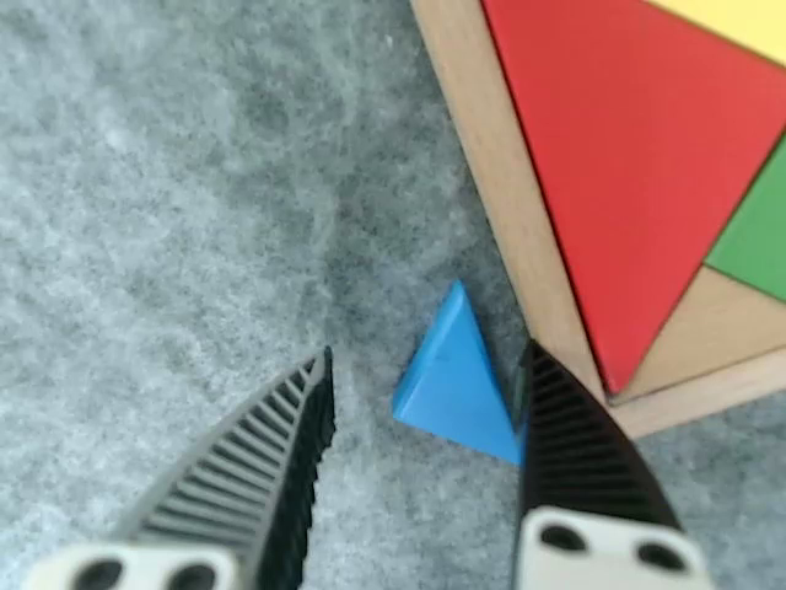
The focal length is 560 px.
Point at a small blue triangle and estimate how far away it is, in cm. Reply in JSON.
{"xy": [448, 396], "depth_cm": 12.9}
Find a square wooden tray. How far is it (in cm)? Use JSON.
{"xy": [716, 357], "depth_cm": 12.5}
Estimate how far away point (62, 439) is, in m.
0.15
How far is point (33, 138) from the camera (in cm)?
11.3
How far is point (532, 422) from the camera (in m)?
0.10
